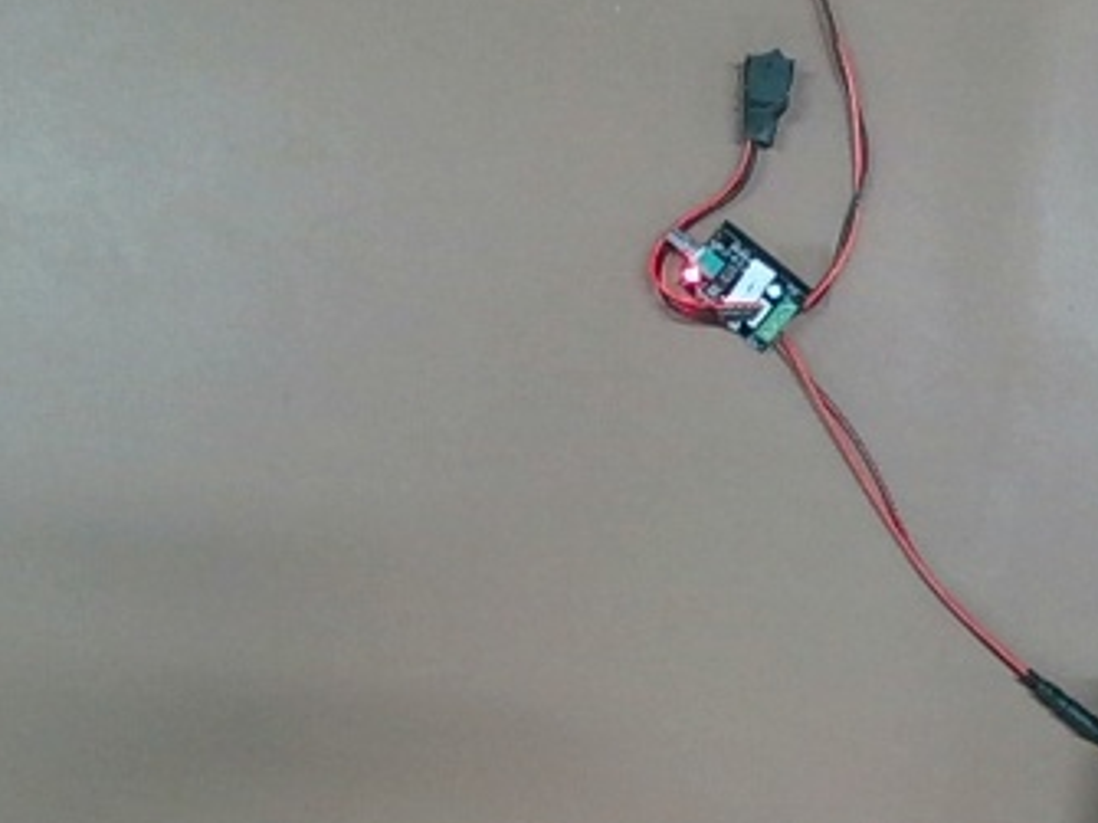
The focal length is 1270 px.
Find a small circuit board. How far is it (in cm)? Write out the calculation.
Position in the image: (735, 277)
Edge pixels: (698, 247), (786, 322)
Size in the image = sqrt((786 - 698)^2 + (322 - 247)^2) = 116 px
True size: about 4.9 cm
Distance from the camera = focal length * true size / size in the image = 1270 * 4.9 / 116 = 53.6 cm
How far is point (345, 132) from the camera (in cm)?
55.1
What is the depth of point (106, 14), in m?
0.542
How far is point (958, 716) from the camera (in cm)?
59.1
